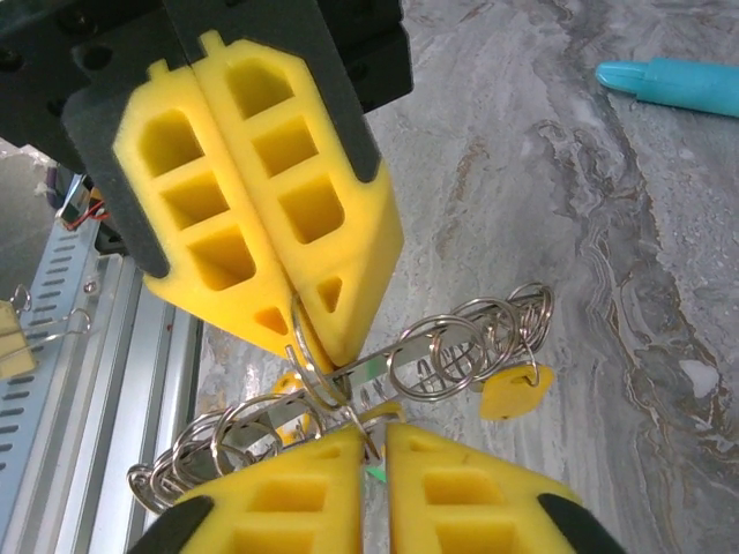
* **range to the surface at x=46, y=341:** 299 millimeters.
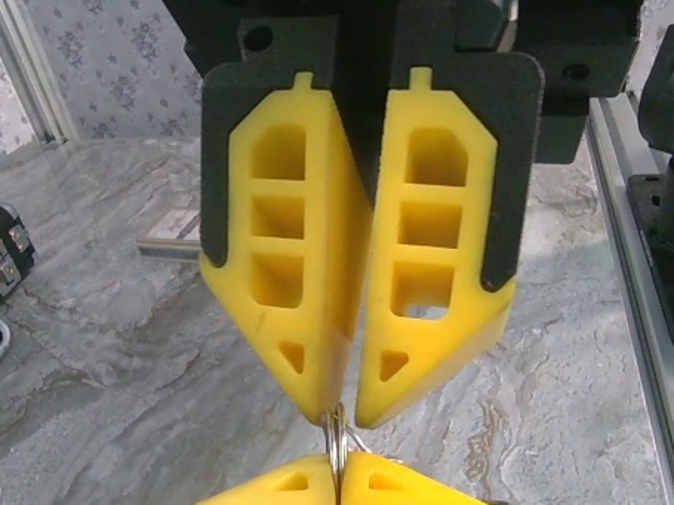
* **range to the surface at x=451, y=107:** 101 millimeters.
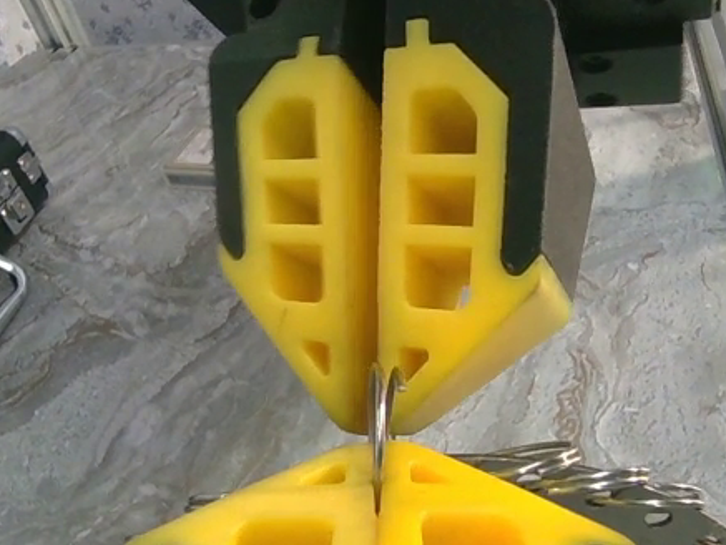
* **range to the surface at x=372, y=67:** 110 millimeters.
